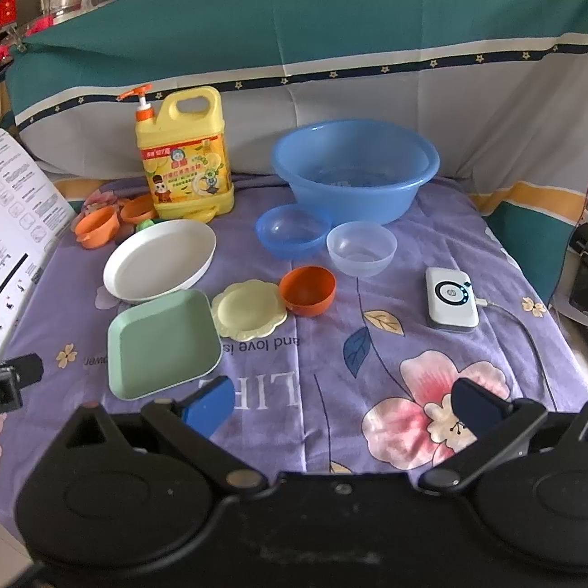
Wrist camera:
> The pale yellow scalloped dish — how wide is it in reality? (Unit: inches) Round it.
Approximately 3 in.
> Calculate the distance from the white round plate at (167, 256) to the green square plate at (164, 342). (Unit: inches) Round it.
Approximately 7 in.
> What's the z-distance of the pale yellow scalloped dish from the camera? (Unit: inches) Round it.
Approximately 16 in.
